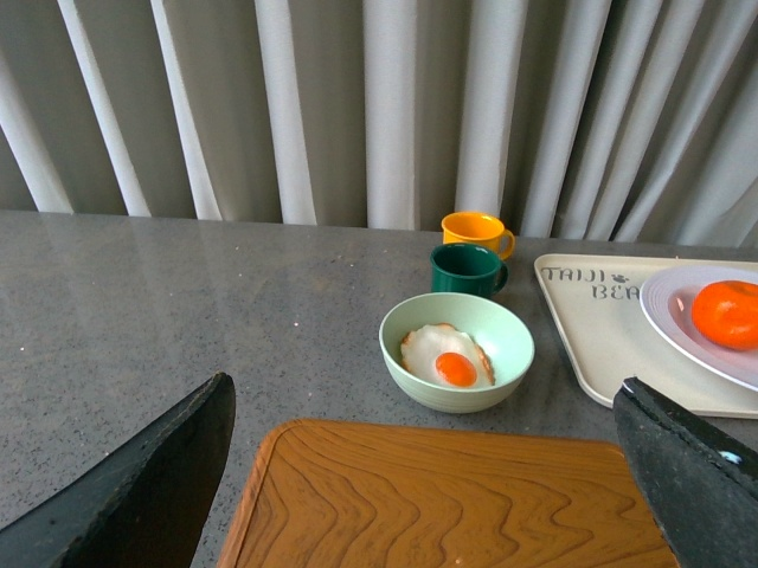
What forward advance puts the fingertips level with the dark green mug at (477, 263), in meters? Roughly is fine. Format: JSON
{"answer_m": 0.39}

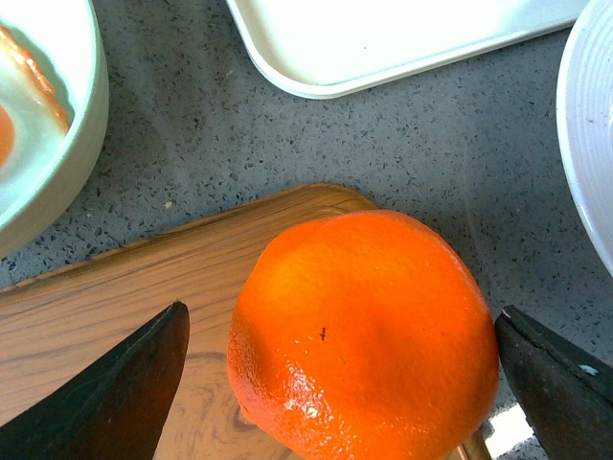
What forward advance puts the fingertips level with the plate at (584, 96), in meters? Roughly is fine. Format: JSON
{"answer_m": 0.09}

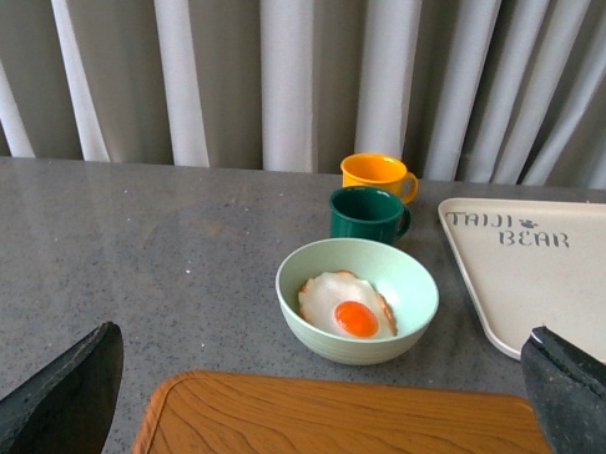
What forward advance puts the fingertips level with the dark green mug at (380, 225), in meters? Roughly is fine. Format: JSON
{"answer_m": 0.33}

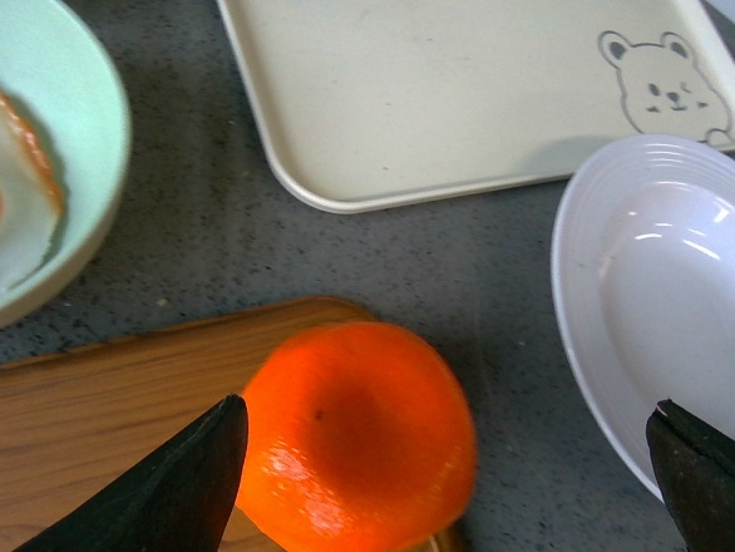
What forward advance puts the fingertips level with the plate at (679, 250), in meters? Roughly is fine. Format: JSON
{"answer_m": 0.20}

